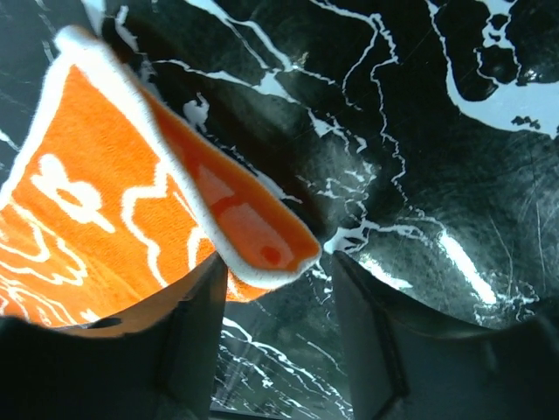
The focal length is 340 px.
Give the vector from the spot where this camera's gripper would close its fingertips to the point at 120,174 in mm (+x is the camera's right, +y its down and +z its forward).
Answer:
(-69, -37, 0)

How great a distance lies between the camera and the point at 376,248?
14.1 cm

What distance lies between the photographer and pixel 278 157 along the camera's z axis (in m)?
0.126

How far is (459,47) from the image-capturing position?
0.082m

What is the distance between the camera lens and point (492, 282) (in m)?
0.131

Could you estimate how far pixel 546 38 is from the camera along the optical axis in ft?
0.247

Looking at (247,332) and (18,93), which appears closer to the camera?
(18,93)

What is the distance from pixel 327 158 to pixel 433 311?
0.196ft

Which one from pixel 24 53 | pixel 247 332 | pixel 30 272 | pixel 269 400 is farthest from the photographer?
pixel 269 400

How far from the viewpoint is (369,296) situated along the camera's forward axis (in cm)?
9.3

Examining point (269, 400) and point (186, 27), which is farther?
point (269, 400)

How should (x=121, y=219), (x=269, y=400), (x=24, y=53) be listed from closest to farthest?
(x=24, y=53) < (x=121, y=219) < (x=269, y=400)

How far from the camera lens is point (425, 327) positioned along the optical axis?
68 millimetres

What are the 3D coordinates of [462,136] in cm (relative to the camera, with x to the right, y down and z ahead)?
(5.1, -2.2, 9.7)

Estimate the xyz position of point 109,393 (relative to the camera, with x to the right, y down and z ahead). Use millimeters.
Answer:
(-27, 28, 53)

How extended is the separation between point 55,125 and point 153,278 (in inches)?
3.93

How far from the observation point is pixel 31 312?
0.398m

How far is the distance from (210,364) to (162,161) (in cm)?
7.3

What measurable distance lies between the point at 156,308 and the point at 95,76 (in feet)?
0.275

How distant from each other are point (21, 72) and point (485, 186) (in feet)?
0.608

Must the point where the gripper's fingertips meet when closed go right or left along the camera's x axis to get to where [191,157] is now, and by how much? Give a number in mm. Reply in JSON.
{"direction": "left", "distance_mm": 32}

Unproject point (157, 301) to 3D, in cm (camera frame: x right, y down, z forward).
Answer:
(-3.3, 2.3, 9.0)

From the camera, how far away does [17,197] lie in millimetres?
205

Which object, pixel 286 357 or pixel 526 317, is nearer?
pixel 526 317

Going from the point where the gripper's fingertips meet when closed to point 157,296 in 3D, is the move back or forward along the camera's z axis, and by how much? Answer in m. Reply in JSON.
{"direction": "back", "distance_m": 0.054}

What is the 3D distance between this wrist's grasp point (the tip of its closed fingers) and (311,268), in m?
0.024

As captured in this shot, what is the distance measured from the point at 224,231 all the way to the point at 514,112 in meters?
0.097
